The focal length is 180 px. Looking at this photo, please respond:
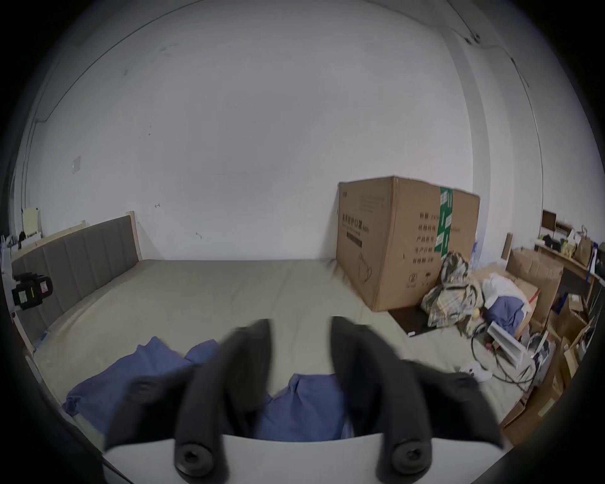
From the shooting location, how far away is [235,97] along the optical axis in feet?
2.780

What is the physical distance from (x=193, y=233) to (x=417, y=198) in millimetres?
1261

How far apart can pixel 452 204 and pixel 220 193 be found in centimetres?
121.8

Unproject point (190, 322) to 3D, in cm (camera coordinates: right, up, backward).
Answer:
(-40.1, -28.5, -52.1)

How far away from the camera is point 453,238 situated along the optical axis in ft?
1.876

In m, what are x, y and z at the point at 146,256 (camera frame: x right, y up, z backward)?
(-1.232, -0.113, -1.058)

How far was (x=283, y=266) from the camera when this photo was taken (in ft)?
3.439

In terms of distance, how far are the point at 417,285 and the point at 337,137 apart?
0.944 m

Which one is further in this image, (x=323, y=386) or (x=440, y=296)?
(x=440, y=296)

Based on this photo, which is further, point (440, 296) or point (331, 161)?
point (331, 161)

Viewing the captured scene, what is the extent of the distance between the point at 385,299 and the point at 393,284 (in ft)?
0.225

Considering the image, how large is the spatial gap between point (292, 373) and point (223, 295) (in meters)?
0.476

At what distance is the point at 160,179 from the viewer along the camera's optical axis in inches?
36.82

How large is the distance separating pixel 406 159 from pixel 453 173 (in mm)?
553

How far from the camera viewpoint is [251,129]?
3.045 feet

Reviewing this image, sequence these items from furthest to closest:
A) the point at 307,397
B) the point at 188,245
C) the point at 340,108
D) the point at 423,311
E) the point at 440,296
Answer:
the point at 188,245 → the point at 340,108 → the point at 423,311 → the point at 440,296 → the point at 307,397

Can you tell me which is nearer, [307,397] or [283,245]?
[307,397]

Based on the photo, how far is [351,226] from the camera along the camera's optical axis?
903 mm

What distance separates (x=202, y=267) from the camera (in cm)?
98.9

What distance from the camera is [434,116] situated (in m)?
0.948

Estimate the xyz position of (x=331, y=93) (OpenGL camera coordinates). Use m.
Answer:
(0.184, 0.965, -0.891)

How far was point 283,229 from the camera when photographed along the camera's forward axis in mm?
1124

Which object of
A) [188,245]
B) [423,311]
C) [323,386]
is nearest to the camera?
[323,386]
